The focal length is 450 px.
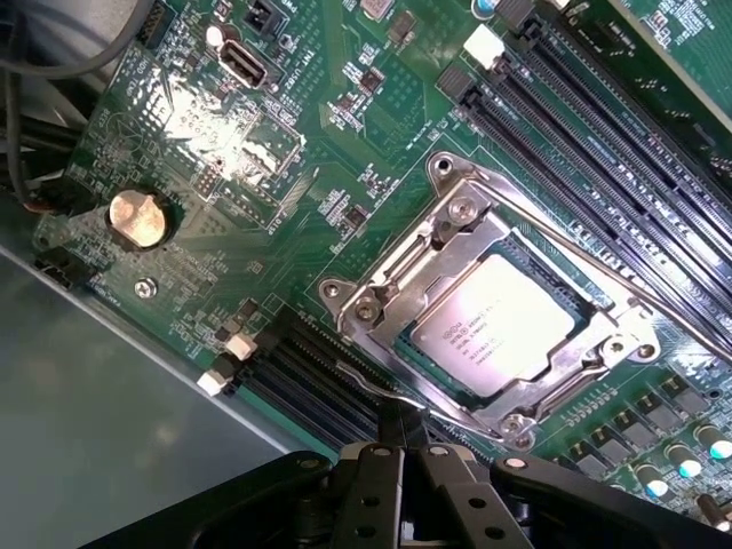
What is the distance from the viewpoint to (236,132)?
0.468 ft

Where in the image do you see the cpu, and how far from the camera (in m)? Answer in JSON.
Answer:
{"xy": [501, 325], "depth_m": 0.149}

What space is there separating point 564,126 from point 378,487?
10.8cm

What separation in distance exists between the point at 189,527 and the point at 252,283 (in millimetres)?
97

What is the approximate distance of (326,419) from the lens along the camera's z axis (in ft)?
0.579

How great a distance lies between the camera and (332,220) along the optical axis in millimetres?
150

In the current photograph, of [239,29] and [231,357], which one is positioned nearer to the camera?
[239,29]

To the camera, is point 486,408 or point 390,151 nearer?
point 390,151

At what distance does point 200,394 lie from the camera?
0.175 meters

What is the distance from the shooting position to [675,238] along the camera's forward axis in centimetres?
13.7

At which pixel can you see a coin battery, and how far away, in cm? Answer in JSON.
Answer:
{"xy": [138, 216], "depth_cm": 15.2}

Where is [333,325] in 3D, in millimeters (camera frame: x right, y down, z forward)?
(-12, 17, 165)

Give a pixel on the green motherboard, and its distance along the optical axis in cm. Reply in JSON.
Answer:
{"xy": [228, 127], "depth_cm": 14.2}

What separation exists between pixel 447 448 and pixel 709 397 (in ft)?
0.375

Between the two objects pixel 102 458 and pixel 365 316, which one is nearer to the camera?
pixel 365 316

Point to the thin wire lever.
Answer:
(375, 388)

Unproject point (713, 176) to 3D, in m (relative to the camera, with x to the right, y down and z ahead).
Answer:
(0.099, -0.029, 0.127)

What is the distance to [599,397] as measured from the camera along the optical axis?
0.537 feet

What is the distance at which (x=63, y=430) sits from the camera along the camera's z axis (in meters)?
0.191

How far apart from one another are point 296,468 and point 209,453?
0.327 ft

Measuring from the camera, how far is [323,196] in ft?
0.483
